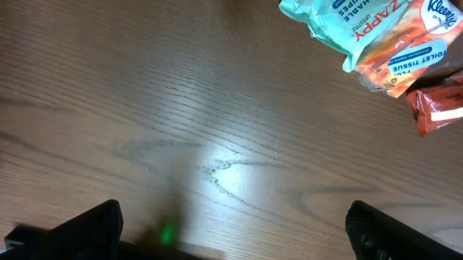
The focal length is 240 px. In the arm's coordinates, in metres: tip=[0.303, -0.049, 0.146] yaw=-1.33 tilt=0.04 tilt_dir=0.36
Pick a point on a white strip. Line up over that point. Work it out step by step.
White strip: at (436, 115)
Going straight down, the gripper lands at: (234, 100)
Error right in the image ≈ 0.183 m
Error up in the image ≈ -0.001 m
Image right, in the arm's axes = (cos(yaw), sin(yaw)) = (cos(-1.33), sin(-1.33)) = (0.238, -0.971)
Image up, in the arm's axes = (-sin(yaw), cos(yaw)) = (0.971, 0.238)
Move = error right · image right + error up · image up = 0.183 · (0.238, -0.971) + (-0.001) · (0.971, 0.238) = (0.043, -0.178) m
Goal = tip + move = (0.303, -0.049) + (0.043, -0.178) = (0.346, -0.227) m
Distance to move = √(0.043² + (-0.178)²) = 0.183 m
Lined up already (within 0.02 m)? 0.183 ≥ 0.02, so no
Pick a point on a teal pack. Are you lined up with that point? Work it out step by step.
Teal pack: at (348, 22)
Going straight down, the gripper lands at: (234, 100)
Error right in the image ≈ 0.083 m
Error up in the image ≈ 0.073 m
Image right, in the arm's axes = (cos(yaw), sin(yaw)) = (cos(-1.33), sin(-1.33)) = (0.238, -0.971)
Image up, in the arm's axes = (-sin(yaw), cos(yaw)) = (0.971, 0.238)
Move = error right · image right + error up · image up = 0.083 · (0.238, -0.971) + 0.073 · (0.971, 0.238) = (0.091, -0.063) m
Goal = tip + move = (0.303, -0.049) + (0.091, -0.063) = (0.394, -0.112) m
Distance to move = √(0.091² + (-0.063)²) = 0.111 m
Lined up (within 0.02 m)? 0.111 ≥ 0.02, so no
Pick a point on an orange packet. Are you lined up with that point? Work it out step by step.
Orange packet: at (410, 49)
Going straight down, the gripper lands at: (234, 100)
Error right in the image ≈ 0.139 m
Error up in the image ≈ 0.055 m
Image right, in the arm's axes = (cos(yaw), sin(yaw)) = (cos(-1.33), sin(-1.33)) = (0.238, -0.971)
Image up, in the arm's axes = (-sin(yaw), cos(yaw)) = (0.971, 0.238)
Move = error right · image right + error up · image up = 0.139 · (0.238, -0.971) + 0.055 · (0.971, 0.238) = (0.086, -0.122) m
Goal = tip + move = (0.303, -0.049) + (0.086, -0.122) = (0.389, -0.171) m
Distance to move = √(0.086² + (-0.122)²) = 0.149 m
Lined up (within 0.02 m)? 0.149 ≥ 0.02, so no
